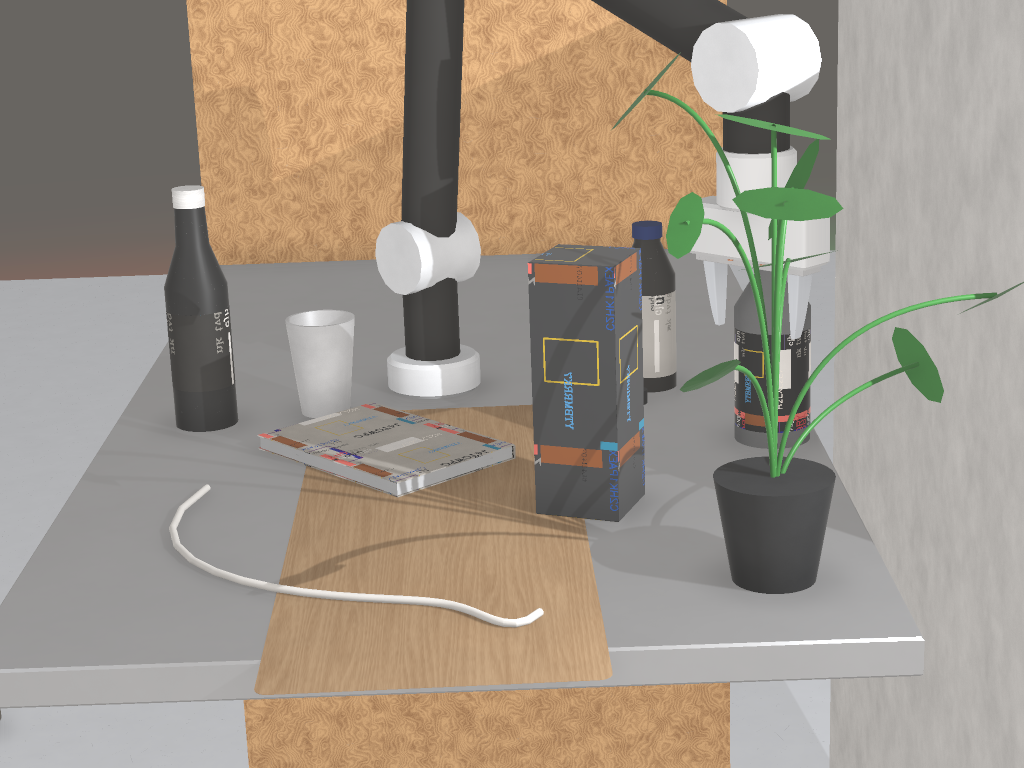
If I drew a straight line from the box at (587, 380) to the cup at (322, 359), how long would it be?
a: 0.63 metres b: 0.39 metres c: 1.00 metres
b
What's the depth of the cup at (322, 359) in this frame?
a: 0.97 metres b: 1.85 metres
b
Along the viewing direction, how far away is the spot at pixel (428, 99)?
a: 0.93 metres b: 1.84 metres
b
